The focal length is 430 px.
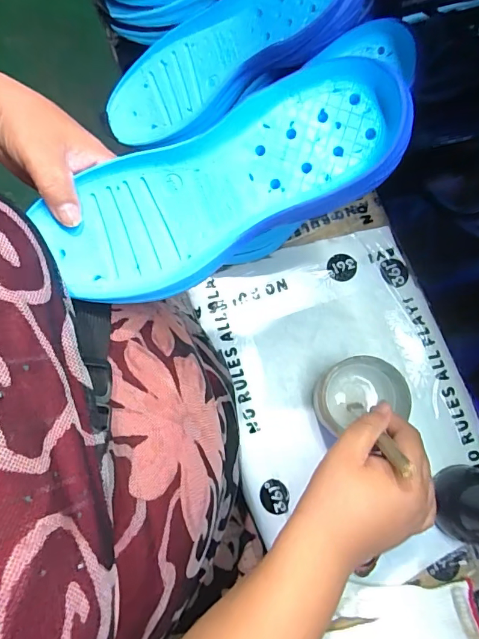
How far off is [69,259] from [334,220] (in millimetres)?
316

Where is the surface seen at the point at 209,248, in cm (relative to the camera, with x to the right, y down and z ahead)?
(-2.0, -4.7, 28.4)

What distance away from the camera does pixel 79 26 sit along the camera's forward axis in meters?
1.69

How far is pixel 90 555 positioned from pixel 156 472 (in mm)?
83

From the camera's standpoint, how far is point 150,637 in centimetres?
28.7

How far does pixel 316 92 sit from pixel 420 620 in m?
0.46

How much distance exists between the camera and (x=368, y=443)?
12.63 inches

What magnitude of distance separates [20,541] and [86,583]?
4.2cm

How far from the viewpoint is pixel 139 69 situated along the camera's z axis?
436 millimetres

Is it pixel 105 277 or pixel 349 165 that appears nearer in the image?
pixel 349 165

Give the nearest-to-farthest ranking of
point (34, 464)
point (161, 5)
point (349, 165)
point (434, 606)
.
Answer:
point (34, 464) < point (349, 165) < point (434, 606) < point (161, 5)

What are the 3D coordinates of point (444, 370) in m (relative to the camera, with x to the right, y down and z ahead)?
(0.216, 0.054, 0.454)

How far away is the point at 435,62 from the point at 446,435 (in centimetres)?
44.9

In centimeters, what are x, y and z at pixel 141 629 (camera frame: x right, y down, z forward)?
(-6.3, 20.0, 27.8)

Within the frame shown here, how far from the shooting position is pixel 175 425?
300mm

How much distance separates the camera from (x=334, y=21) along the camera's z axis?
35.6 centimetres

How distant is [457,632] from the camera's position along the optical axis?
1.319 ft

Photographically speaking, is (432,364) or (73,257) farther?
(432,364)

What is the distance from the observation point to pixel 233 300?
18.89 inches

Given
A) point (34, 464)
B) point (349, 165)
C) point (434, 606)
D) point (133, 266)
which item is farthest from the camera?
point (434, 606)

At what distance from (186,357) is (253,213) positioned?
12.9 cm

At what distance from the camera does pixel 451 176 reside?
0.52m

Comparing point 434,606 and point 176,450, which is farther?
point 434,606
